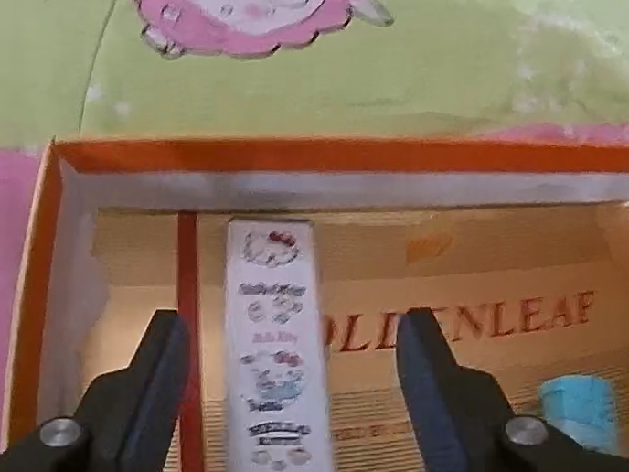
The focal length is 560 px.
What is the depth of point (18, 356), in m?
0.107
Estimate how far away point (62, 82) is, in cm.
20.2
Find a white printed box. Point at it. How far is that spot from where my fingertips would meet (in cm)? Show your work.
Where the fingertips would meet: at (296, 324), depth ≈ 13.1 cm
White printed box: at (280, 441), depth ≈ 11.6 cm
Ahead = object depth − fingertip depth = 11.6 − 13.1 = -1.5 cm
Right of the fingertips ≈ -0.4 cm
Down from the fingertips ≈ 2.4 cm
Total distance = √(ahead² + right² + down²) = √((-1.5)² + (-0.4)² + 2.4²) = 2.9 cm
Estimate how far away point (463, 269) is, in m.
0.170
